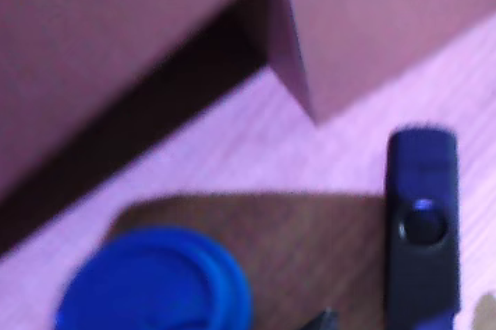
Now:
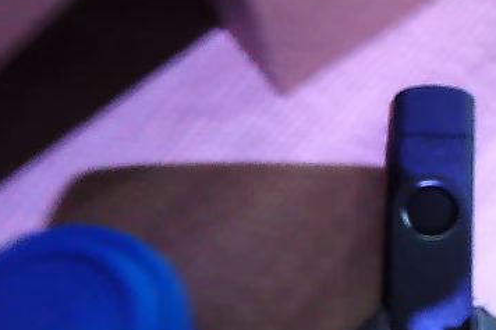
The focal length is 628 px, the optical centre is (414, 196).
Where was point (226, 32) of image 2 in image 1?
[271, 73]
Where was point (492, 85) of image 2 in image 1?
[495, 118]
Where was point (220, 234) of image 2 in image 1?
[267, 242]
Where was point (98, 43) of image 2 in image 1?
[165, 83]
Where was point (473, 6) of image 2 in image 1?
[480, 51]
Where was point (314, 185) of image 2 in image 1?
[344, 202]
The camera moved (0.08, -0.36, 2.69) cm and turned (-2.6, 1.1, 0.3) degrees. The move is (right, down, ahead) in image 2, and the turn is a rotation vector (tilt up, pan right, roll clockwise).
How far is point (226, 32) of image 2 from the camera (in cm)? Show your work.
Same point in image 1: (271, 73)
Lens distortion: small
Corrected for the turn = (271, 73) rotated by (2.6, -1.1, -0.3) degrees = (256, 43)
Shift in x = 256 − 226 = 30 px
Pixels from centre = 256 − 414 = -158 px
Depth = (focal length × move right − pixels from centre × move ahead) ÷ shift = (628 × 0.08 − (-158) × 2.69) ÷ 30 = (50.24 − (-425.02)) ÷ 30 = 475.26 ÷ 30 = 15.8 cm
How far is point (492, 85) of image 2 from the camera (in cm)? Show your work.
Same point in image 1: (495, 118)
Lens distortion: small
Corrected for the turn = (495, 118) rotated by (2.6, -1.1, -0.3) degrees = (483, 89)
Shift in x = 483 − 492 = -9 px, too small to triangulate
Depth by eye ≈ 16.2 cm
